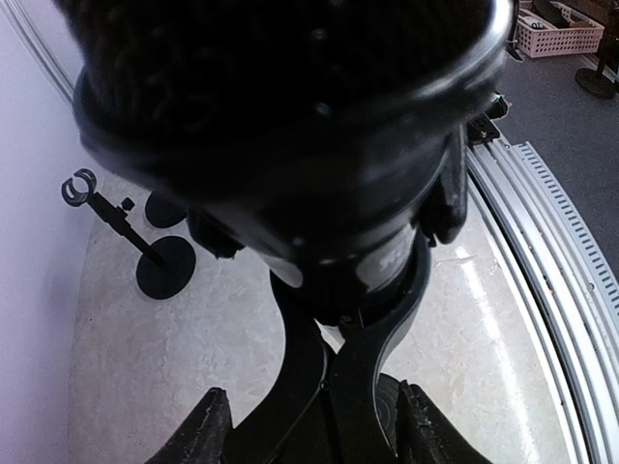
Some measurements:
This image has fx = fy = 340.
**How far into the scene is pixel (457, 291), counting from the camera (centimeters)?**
40.9cm or so.

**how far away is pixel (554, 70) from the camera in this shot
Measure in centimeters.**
Maybe 60.4cm.

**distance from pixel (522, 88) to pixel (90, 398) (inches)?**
They're about 39.5in apart.

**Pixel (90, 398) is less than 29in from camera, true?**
Yep

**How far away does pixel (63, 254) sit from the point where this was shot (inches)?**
20.8in or so.

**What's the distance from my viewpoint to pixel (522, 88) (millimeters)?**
I'd say 588mm.

